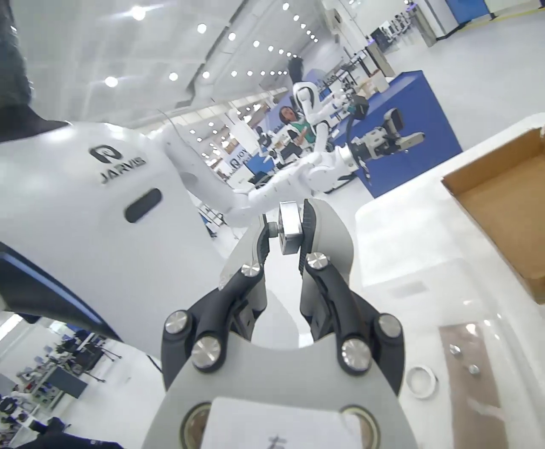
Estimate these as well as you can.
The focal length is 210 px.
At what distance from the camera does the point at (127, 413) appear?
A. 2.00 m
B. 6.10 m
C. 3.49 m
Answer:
A
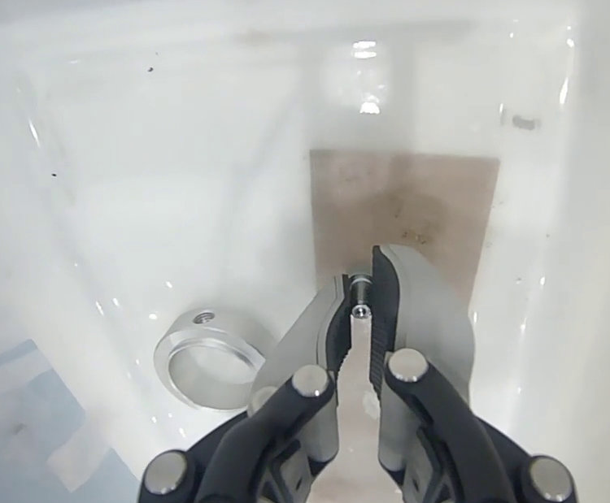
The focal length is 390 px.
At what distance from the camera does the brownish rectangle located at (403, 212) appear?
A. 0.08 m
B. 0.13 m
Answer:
B
